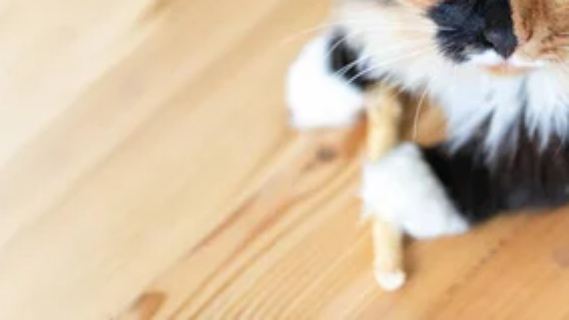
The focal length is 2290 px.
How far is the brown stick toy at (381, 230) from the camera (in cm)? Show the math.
Endpoints: (383, 85), (387, 291)
Physical size ≈ 7.7 cm
Apparent size = √((387 − 383)² + (291 − 85)²) = 206 px
Depth = focal length × physical size / apparent size = 2290 × 7.7 / 206 = 85.6 cm
